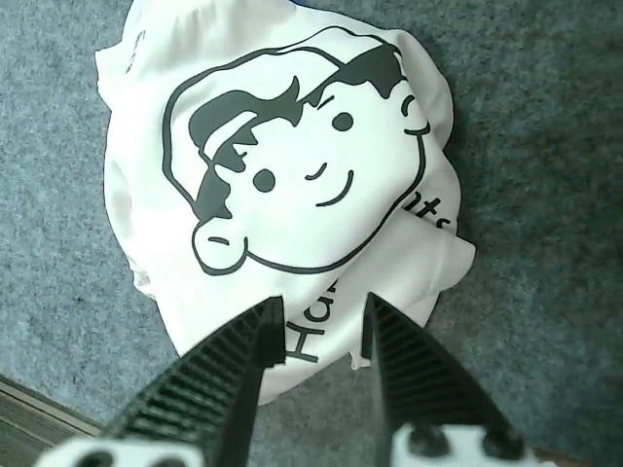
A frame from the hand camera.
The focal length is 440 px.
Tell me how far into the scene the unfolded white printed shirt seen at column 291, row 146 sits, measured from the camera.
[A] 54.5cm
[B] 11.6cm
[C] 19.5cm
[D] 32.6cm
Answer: C
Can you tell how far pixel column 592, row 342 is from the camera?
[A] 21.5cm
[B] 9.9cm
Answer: A
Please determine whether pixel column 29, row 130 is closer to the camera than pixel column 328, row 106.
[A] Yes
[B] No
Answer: B
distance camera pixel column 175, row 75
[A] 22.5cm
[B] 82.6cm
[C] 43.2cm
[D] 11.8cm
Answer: A
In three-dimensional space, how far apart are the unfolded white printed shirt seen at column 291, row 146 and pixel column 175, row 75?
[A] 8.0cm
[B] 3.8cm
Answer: A
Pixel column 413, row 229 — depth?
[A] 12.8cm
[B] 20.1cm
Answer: B
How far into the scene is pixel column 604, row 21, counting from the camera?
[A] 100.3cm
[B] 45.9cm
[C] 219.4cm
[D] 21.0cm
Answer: D
